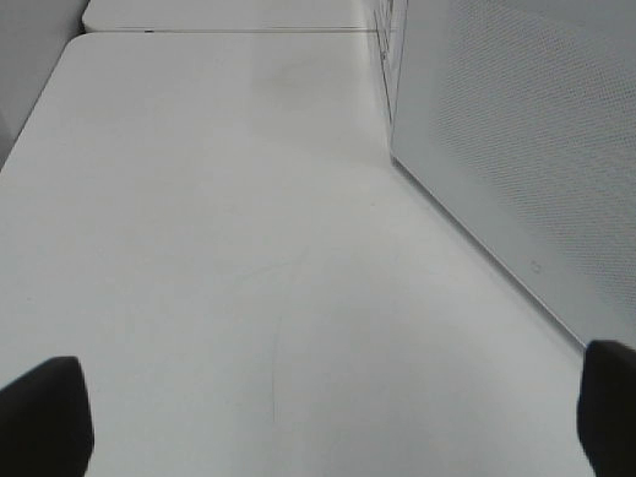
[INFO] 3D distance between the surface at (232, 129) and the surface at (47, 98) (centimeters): 19.4
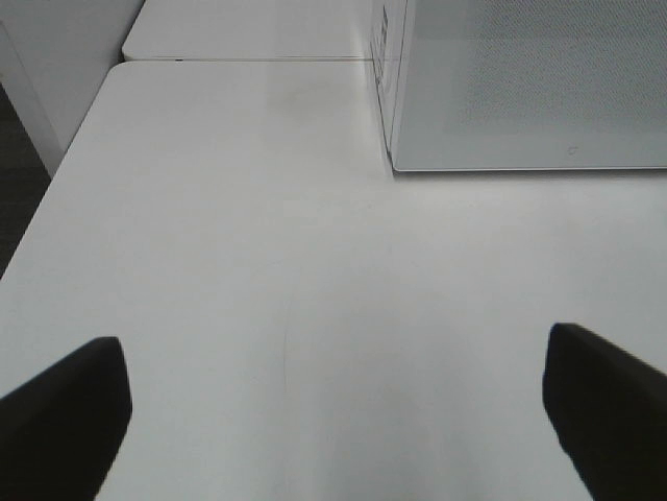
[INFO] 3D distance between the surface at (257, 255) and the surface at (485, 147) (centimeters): 24.2
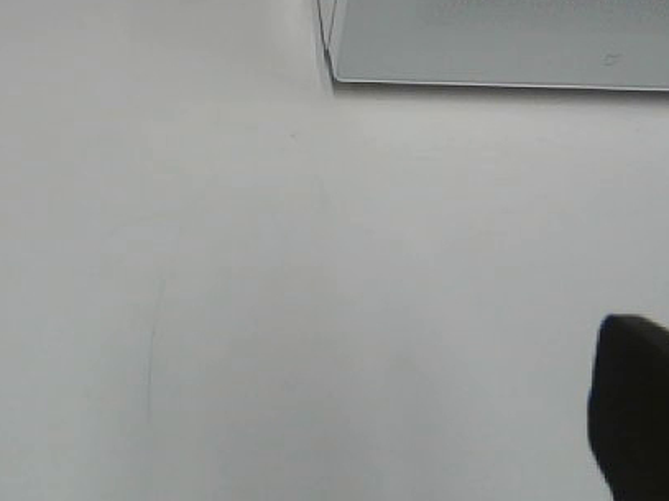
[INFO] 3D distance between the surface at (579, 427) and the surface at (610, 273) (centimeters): 9.8
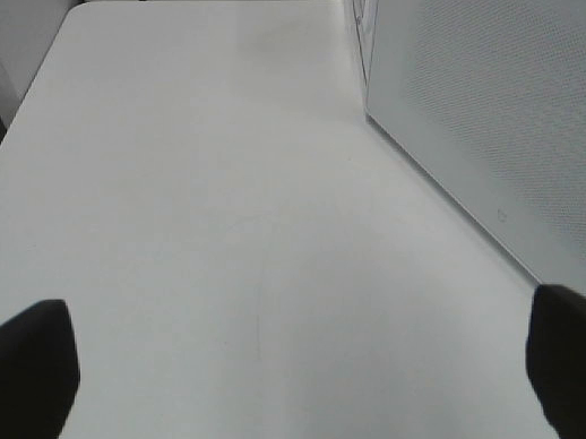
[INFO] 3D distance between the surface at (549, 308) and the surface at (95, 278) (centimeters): 37.4
